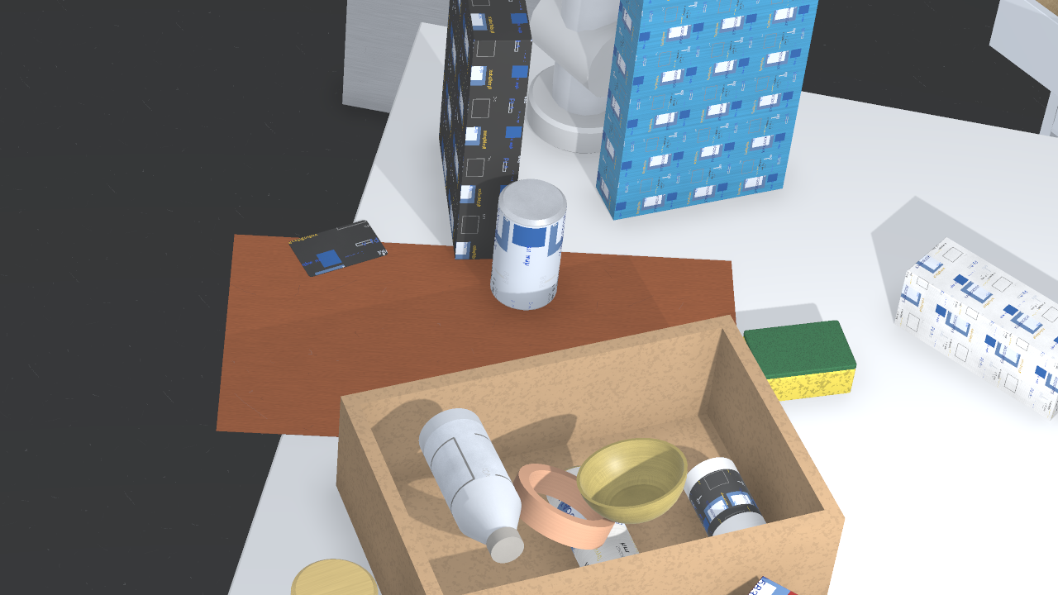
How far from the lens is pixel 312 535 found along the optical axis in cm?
270.3

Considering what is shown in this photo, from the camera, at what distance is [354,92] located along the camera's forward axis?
14.412 ft

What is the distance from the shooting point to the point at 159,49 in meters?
4.47

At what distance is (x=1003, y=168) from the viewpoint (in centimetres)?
313.5

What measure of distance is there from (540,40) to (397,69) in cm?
131.1

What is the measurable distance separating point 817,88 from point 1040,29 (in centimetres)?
80.3

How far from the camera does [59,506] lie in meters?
3.82

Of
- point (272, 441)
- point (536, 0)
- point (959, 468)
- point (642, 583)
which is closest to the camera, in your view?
point (642, 583)

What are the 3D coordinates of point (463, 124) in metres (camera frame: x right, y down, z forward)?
(-0.063, -0.167, 2.872)

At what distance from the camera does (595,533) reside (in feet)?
8.53

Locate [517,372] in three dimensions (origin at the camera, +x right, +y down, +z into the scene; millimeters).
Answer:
(-10, 68, 2704)

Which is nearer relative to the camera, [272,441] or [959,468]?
[959,468]

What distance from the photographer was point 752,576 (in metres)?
2.62

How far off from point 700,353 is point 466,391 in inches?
9.18

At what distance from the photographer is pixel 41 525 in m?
3.80

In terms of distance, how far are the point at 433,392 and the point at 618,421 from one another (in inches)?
8.40

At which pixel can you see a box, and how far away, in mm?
(482, 115), 2836 mm

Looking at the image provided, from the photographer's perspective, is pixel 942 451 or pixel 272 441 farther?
pixel 272 441

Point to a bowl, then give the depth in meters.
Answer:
(633, 479), 2.659 meters
